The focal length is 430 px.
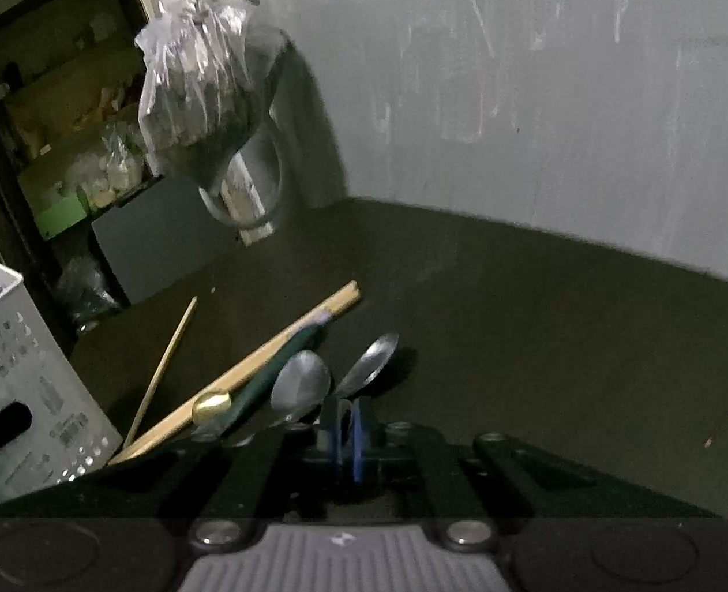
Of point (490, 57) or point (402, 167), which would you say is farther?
point (402, 167)

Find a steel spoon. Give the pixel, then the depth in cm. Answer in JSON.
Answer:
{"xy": [374, 360], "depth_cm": 23.7}

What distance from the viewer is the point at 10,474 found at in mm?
179

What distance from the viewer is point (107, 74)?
1556 millimetres

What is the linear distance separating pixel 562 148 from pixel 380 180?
0.31 metres

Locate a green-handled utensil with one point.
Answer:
[271,371]

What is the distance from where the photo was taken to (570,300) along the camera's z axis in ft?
0.80

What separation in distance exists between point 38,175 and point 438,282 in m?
2.06

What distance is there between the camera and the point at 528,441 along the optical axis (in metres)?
0.17

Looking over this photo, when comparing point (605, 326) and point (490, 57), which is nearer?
point (605, 326)

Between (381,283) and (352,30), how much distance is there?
303mm

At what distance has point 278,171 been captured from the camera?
2.553 feet

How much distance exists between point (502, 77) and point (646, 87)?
4.96 inches

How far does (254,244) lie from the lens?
2.016 feet

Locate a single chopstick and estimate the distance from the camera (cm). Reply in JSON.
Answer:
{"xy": [162, 365], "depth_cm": 34.6}

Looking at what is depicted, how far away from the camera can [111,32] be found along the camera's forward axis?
4.887ft

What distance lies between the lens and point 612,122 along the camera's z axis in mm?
231

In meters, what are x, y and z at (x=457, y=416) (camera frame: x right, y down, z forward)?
(0.045, 0.058, 0.197)

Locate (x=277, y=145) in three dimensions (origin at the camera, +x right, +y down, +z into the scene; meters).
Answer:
(-0.159, -0.283, 0.755)

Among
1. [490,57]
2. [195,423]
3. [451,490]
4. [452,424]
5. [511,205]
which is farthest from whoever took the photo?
[511,205]
